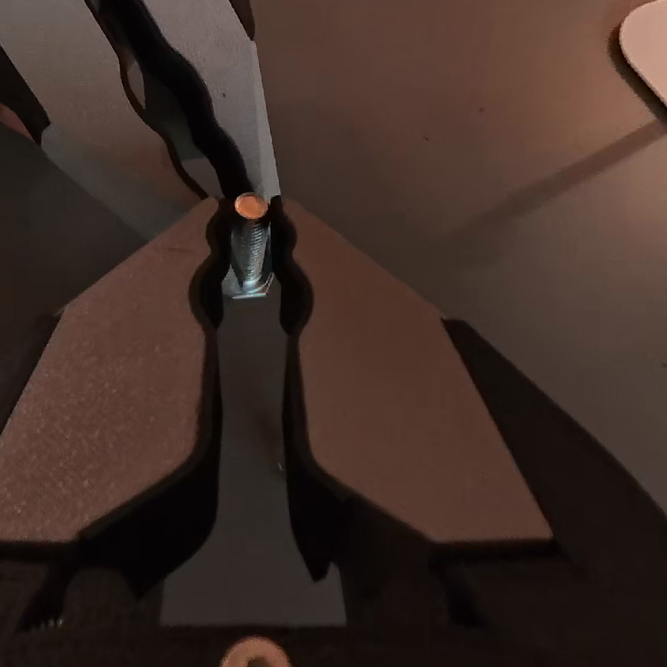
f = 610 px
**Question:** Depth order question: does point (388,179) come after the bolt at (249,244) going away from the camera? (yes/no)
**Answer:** yes

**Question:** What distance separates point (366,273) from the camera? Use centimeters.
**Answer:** about 10.8 centimeters

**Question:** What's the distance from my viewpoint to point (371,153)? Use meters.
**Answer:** about 0.256 meters

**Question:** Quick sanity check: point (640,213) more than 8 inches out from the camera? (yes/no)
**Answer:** yes

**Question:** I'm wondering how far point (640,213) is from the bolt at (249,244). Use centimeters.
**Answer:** about 19.0 centimeters

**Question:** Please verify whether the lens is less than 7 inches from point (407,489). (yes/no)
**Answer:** yes

